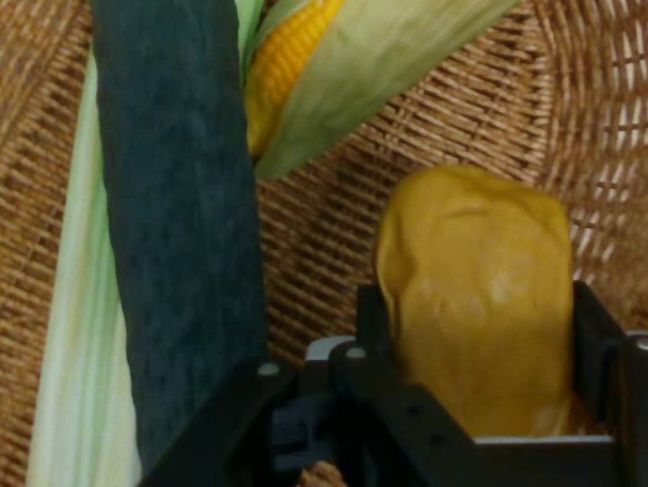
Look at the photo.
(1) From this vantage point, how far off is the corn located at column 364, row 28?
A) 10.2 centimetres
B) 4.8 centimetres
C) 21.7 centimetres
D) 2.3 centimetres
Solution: C) 21.7 centimetres
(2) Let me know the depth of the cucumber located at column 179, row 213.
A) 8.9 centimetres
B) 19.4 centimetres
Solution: B) 19.4 centimetres
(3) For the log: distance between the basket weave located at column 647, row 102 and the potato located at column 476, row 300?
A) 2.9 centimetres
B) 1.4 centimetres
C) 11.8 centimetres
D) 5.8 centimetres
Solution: C) 11.8 centimetres
